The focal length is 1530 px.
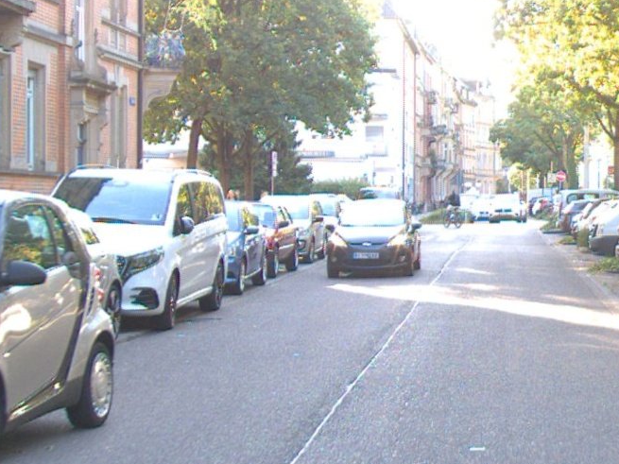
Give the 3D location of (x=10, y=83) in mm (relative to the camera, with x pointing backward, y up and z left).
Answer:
(-31773, 2837, 5889)

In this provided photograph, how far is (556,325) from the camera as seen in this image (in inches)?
741

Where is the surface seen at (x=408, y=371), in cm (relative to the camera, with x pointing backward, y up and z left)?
(-1366, -119, -88)

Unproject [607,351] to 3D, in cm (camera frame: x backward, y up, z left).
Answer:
(-1561, -118, -307)

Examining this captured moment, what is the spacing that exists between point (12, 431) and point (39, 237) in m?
1.27

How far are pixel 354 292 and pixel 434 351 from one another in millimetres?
9890

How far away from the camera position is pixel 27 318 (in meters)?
9.53

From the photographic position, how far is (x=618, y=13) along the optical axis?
120 feet

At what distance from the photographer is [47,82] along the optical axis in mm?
34053

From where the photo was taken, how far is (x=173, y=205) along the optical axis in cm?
1979

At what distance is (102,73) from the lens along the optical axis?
37.2m

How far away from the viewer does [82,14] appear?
121 feet

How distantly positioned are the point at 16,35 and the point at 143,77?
520 inches

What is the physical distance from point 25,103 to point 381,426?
76.6 feet

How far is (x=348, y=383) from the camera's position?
42.5 ft

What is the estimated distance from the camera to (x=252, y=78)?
196ft

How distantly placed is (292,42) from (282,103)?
3200 millimetres
